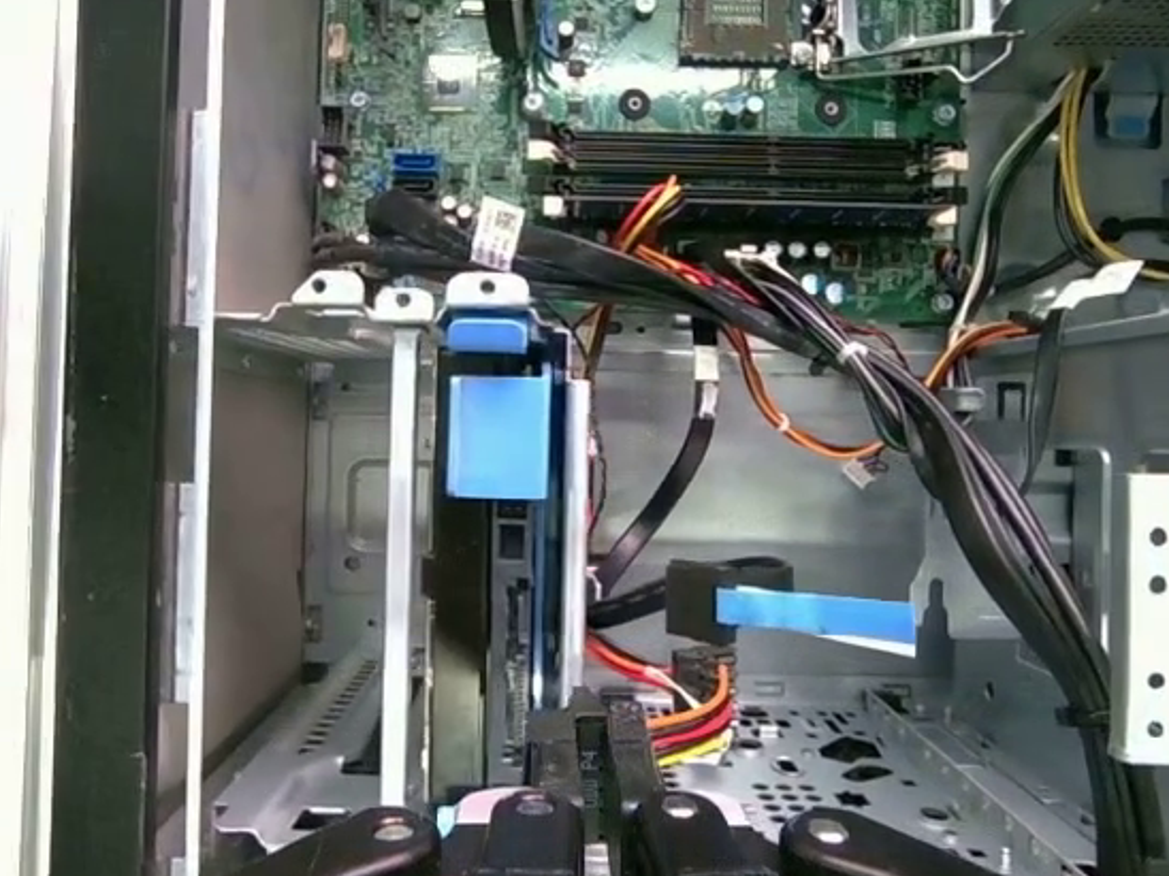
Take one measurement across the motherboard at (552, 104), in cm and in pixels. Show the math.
Physical span ≈ 24.4 cm
Edges: (323, 104), (961, 104)
Span in pixels = 961 − 323 = 638 px
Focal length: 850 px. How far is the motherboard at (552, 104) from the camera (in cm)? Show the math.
Distance = focal length × physical span / span in pixels = 850 × 24.4 / 638 = 32.5 cm
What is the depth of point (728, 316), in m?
0.263
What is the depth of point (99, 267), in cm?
16.5
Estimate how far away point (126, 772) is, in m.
0.164
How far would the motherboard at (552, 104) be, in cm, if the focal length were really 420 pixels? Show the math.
Distance = focal length × physical span / span in pixels = 420 × 24.4 / 638 = 16.1 cm
